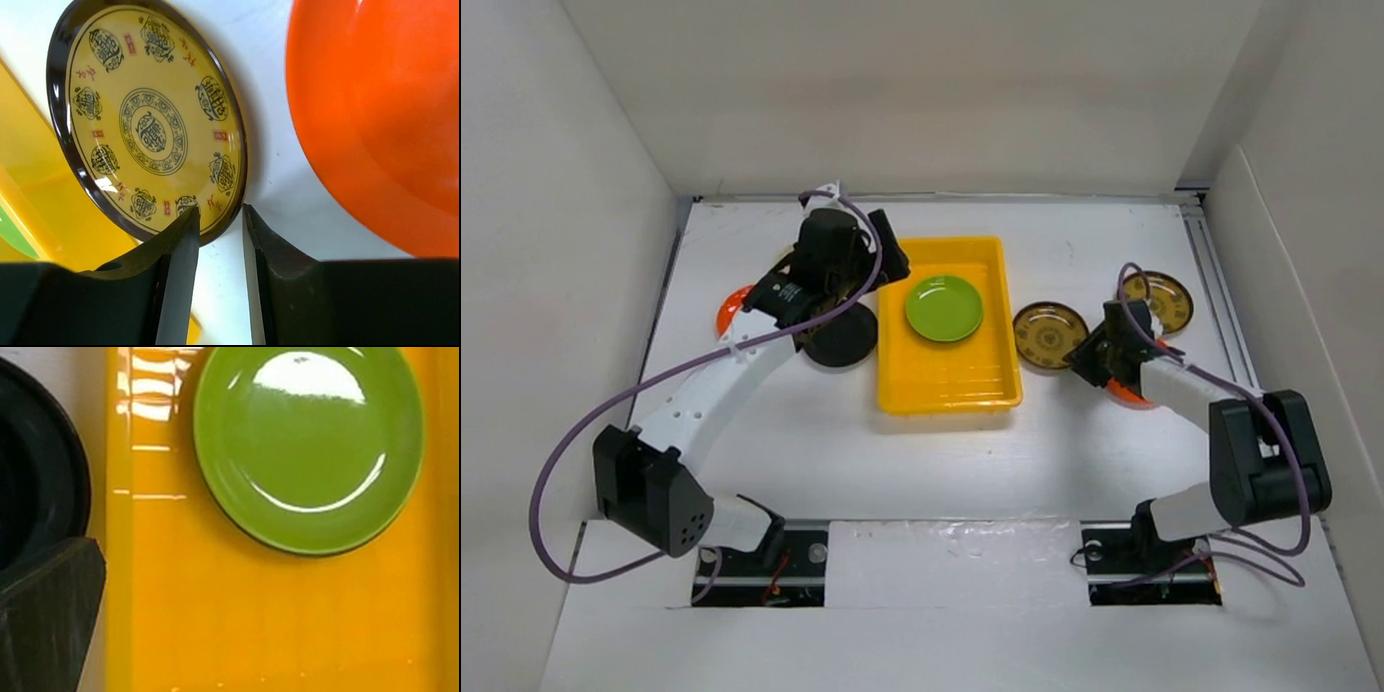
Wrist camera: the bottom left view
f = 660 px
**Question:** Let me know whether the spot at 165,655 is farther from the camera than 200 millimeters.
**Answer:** Yes.

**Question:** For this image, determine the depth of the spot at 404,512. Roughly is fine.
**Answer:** About 422 millimeters.

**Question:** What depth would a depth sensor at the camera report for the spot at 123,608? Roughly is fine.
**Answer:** Approximately 325 millimeters.

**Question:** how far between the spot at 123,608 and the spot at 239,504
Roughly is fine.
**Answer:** Roughly 91 millimeters in a straight line.

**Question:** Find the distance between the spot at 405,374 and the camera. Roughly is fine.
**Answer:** Roughly 399 millimeters.

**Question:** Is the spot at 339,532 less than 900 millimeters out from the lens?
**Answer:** Yes.

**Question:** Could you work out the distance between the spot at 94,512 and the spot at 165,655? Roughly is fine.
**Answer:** Straight line: 88 millimeters.

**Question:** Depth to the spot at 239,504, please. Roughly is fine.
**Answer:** The spot at 239,504 sits about 375 millimeters away.

